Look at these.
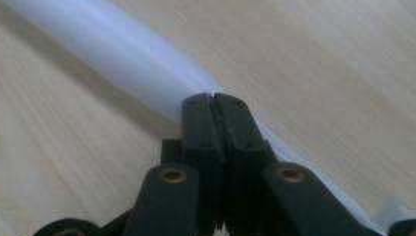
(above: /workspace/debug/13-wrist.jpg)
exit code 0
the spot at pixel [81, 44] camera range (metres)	0.121
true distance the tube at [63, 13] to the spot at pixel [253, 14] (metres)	0.084
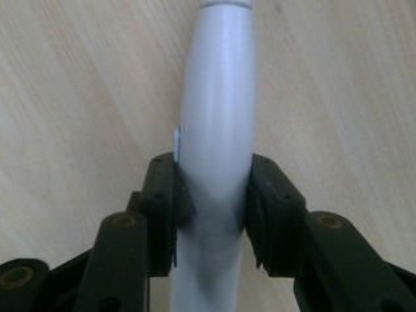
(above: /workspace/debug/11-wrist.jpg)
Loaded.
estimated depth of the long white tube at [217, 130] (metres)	0.086
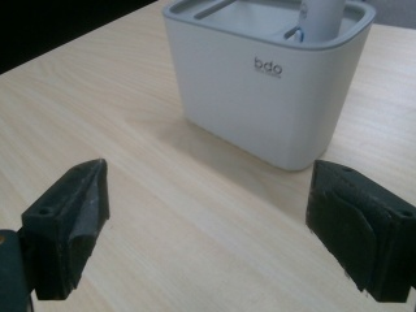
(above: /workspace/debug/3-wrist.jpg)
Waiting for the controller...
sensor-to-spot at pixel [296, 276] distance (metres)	0.189
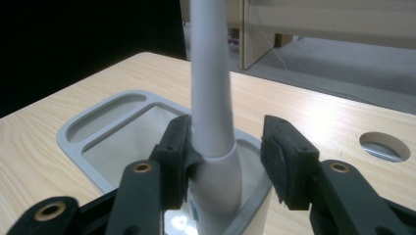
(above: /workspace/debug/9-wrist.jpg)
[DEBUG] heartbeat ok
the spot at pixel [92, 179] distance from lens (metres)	0.117
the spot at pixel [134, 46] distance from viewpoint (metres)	1.015
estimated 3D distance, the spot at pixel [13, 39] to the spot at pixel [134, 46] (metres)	0.446
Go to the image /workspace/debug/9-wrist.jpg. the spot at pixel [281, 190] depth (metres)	0.077
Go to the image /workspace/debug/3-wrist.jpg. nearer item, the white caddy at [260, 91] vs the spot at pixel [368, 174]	white caddy at [260, 91]
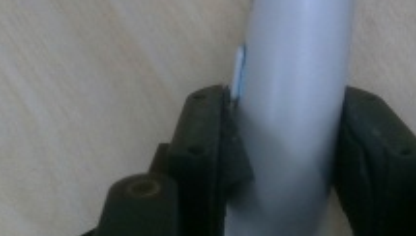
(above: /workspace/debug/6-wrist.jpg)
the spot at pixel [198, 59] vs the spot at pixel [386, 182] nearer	spot at pixel [386, 182]
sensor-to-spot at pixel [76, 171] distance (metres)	0.123
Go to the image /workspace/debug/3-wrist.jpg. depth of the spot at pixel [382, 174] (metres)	0.242
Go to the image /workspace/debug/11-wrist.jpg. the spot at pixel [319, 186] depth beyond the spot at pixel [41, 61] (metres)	0.023
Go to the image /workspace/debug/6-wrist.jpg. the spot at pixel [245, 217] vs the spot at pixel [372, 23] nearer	spot at pixel [245, 217]
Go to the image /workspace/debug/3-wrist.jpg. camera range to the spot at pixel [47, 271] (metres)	0.063
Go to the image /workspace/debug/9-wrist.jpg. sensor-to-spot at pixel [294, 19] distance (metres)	1.323
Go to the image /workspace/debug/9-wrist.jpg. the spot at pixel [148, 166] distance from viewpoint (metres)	0.070
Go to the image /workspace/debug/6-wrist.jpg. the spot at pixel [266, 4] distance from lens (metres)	0.085
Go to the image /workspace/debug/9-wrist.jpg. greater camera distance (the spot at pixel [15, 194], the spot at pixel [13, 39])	spot at pixel [13, 39]
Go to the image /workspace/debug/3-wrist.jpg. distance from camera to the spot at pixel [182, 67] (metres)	0.248
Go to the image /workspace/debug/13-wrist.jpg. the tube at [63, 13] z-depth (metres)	0.120
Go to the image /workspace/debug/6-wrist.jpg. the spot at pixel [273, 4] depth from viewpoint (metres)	0.083
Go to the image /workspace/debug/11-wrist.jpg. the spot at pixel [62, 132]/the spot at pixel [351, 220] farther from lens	spot at pixel [351, 220]
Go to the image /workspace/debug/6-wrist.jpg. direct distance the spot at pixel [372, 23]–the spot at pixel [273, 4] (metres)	0.040
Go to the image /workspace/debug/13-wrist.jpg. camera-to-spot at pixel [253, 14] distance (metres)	0.155
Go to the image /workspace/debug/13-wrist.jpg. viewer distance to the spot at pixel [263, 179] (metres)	0.070
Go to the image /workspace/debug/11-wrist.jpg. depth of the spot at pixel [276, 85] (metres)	0.128
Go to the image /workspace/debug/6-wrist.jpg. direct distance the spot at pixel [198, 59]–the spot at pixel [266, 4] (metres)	0.035
